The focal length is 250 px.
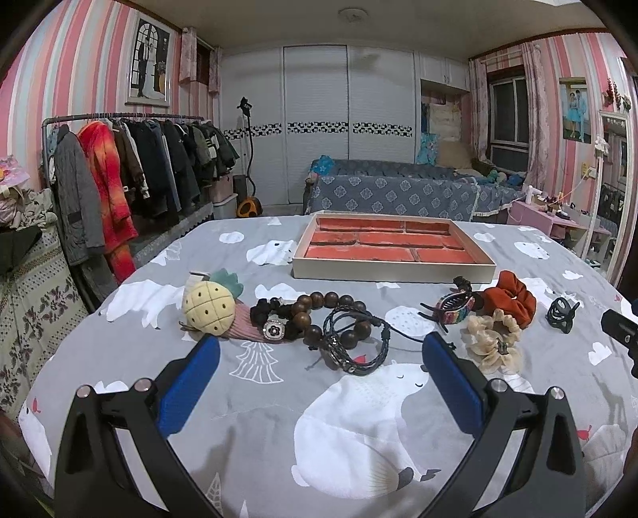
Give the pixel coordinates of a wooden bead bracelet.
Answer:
[319, 309]

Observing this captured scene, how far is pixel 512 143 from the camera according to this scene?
2213mm

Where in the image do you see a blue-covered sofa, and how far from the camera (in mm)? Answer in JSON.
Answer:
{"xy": [391, 191], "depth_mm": 1601}

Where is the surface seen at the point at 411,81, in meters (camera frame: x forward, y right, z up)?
(2.720, 1.360, 2.675)

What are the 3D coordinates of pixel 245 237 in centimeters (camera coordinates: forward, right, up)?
(52.0, -16.2, 5.3)

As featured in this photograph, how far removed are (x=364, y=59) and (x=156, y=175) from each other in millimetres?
3209

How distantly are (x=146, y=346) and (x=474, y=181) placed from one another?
2969 mm

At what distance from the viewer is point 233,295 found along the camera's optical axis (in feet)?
0.862

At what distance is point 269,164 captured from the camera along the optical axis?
3.402 m

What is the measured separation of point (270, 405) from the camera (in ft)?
0.597

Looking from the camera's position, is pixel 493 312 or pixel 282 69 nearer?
pixel 493 312

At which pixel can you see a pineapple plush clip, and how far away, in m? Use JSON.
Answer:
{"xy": [209, 309], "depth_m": 0.237}

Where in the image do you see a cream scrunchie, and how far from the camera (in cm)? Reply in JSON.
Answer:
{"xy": [492, 337], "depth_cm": 21.5}

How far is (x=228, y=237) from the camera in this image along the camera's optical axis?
521 mm

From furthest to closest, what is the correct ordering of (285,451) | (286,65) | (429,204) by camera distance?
(286,65) > (429,204) > (285,451)

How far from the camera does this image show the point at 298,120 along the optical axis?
3.113 m

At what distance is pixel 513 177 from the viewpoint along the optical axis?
2.140 m

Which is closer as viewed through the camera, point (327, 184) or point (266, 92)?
point (327, 184)

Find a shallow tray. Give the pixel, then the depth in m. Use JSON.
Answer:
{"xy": [393, 274], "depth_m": 0.350}

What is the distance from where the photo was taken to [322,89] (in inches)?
113.46

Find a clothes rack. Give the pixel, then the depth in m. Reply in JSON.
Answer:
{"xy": [127, 159], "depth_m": 0.969}

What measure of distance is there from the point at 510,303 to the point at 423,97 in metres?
4.073

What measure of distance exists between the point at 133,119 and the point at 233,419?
76.59 inches
